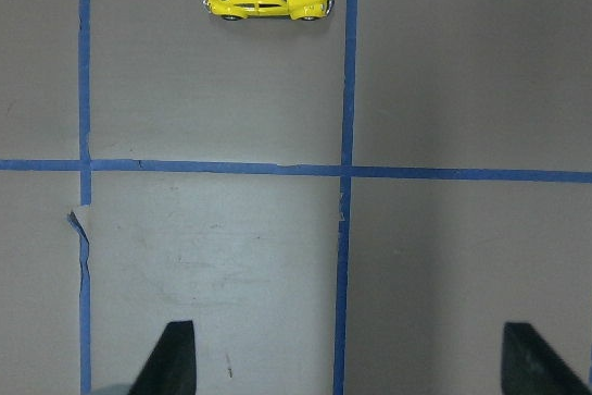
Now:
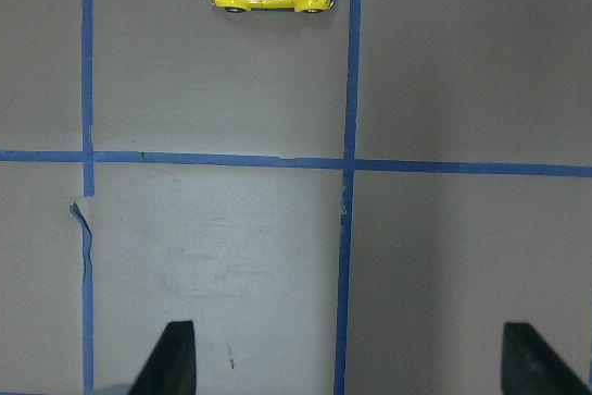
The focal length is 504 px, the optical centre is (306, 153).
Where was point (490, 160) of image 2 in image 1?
[487, 166]
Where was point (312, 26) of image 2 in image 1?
[308, 34]
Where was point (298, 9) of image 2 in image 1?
[294, 16]
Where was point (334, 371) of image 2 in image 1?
[332, 379]
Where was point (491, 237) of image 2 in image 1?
[489, 243]
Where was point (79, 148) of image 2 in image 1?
[77, 157]
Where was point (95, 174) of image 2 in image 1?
[92, 183]
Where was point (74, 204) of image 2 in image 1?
[71, 212]
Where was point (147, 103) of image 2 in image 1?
[144, 111]
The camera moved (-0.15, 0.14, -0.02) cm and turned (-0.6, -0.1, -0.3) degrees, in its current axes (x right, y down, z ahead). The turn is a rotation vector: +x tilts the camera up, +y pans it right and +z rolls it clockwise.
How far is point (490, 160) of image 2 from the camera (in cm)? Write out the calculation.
Match in image 1: (487, 166)
Lens distortion: small
Without the rotation = (487, 166) rotated by (0.6, 0.1, 0.3) degrees = (488, 162)
Disparity in x = 488 - 490 = -2 px, too small to triangulate
Estimated depth: about 46.2 cm
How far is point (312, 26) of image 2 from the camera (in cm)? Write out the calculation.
Match in image 1: (308, 34)
Lens distortion: small
Without the rotation = (308, 34) rotated by (0.6, 0.1, 0.3) degrees = (310, 28)
Disparity in x = 310 - 312 = -2 px, too small to triangulate
Estimated depth: about 45.6 cm
